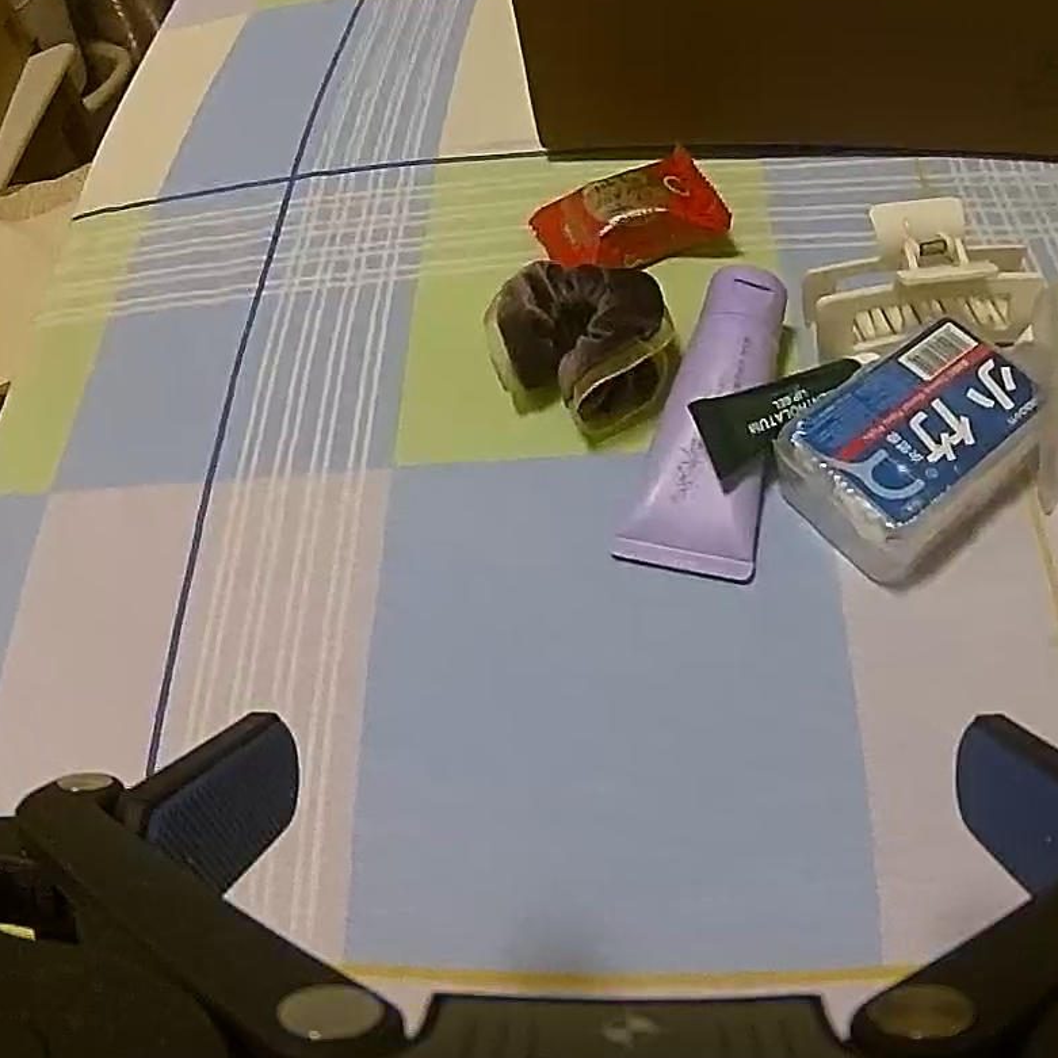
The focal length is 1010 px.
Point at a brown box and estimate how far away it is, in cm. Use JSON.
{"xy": [900, 79], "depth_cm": 38.6}
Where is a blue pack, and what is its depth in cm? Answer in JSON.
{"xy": [906, 445], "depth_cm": 29.8}
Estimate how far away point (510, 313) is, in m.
0.334
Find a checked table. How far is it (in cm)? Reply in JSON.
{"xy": [514, 702], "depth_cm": 29.4}
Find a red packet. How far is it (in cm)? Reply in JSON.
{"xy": [631, 217], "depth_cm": 37.5}
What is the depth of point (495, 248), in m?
0.406
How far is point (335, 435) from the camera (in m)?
0.357
